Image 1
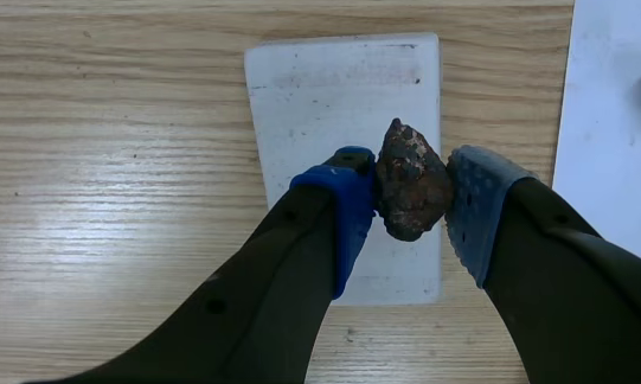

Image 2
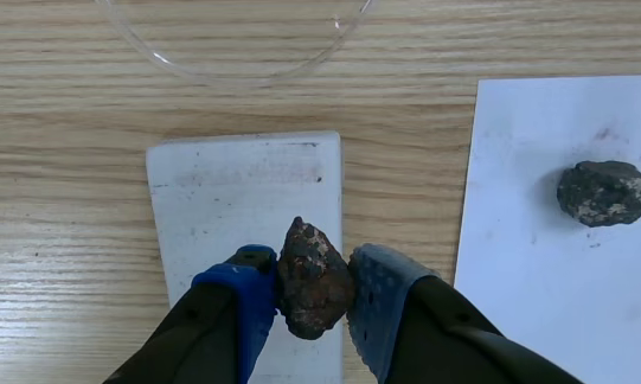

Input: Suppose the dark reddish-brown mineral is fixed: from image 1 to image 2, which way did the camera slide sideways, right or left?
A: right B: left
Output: A: right
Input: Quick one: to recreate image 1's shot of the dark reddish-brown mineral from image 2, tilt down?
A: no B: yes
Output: B: yes
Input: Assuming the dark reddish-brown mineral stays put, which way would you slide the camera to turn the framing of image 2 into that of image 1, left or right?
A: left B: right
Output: A: left
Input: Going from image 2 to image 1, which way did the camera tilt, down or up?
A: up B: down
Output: B: down
